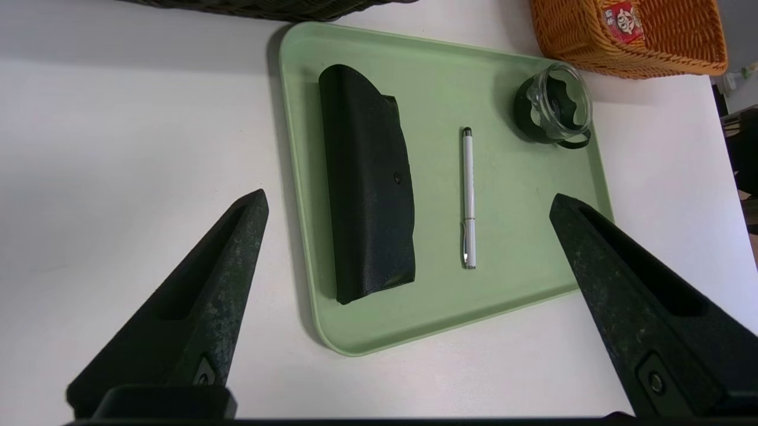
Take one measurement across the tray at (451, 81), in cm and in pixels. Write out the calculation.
Real size ≈ 27.1 cm
Opposite edges: (431, 41), (469, 322)
Size in the image = √((469 - 431)² + (322 - 41)²) = 284 px
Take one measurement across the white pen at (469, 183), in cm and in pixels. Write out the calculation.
Real size ≈ 13.8 cm
Opposite edges: (469, 127), (469, 268)
Size in the image = 268 - 127 = 141 px
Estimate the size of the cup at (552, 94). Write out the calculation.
Real size ≈ 8.0 cm
Opposite edges: (552, 64), (552, 143)
Size in the image = 143 - 64 = 79 px
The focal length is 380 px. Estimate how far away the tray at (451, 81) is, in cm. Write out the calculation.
Distance = focal length · real size / size in the image = 380 · 27.1 / 284 = 36.3 cm
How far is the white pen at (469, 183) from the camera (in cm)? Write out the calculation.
Distance = focal length · real size / size in the image = 380 · 13.8 / 141 = 37.2 cm
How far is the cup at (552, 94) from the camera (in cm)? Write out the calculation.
Distance = focal length · real size / size in the image = 380 · 8.0 / 79 = 38.5 cm
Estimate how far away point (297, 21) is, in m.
0.311
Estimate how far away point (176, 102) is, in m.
0.265
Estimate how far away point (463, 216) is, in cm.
36.3
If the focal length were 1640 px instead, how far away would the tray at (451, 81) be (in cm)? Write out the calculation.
Distance = focal length · real size / size in the image = 1640 · 27.1 / 284 = 156.5 cm
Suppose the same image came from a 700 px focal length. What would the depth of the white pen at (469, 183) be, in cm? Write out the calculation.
Distance = focal length · real size / size in the image = 700 · 13.8 / 141 = 68.5 cm
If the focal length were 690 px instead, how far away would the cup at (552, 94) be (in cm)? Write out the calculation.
Distance = focal length · real size / size in the image = 690 · 8.0 / 79 = 69.9 cm
